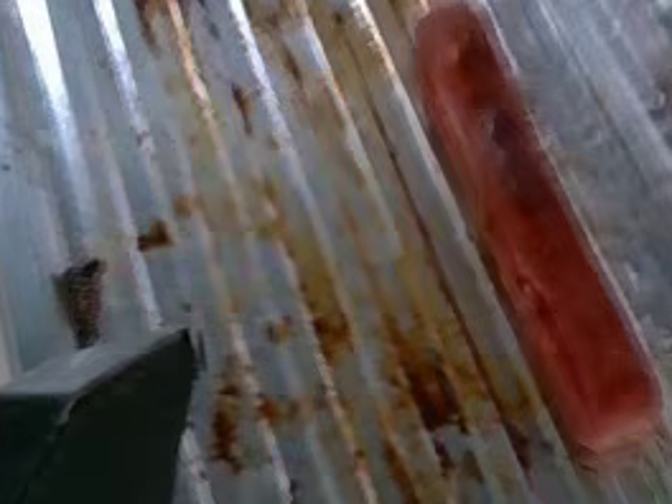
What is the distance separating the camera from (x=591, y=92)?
21.1 centimetres

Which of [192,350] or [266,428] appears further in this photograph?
[266,428]

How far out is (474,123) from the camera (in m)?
0.200

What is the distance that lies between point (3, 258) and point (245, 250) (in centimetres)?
4.2

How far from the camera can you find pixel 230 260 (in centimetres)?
19.5

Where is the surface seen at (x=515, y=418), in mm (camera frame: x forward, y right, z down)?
(178, 32, 30)

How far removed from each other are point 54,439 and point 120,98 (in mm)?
144

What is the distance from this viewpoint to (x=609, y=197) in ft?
0.648

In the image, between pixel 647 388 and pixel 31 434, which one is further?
pixel 647 388

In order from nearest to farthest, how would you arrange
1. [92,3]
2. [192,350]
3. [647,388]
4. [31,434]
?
[31,434]
[192,350]
[647,388]
[92,3]

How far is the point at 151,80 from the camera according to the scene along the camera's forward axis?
0.697 ft

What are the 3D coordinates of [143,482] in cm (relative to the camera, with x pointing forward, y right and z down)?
(8.8, -1.6, 2.0)

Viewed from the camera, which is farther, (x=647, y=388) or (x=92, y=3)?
(x=92, y=3)

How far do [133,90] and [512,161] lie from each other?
0.077 m

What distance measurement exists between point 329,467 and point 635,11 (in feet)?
0.406

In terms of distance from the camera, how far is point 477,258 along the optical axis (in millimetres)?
194

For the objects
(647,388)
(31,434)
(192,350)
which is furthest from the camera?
(647,388)

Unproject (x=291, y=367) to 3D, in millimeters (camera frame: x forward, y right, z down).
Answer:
(185, -8, 21)

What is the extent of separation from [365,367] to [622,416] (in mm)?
47

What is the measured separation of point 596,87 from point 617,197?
2.8cm

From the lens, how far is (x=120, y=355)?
3.51 inches

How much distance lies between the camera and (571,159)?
0.665 ft

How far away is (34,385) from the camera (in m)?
0.081
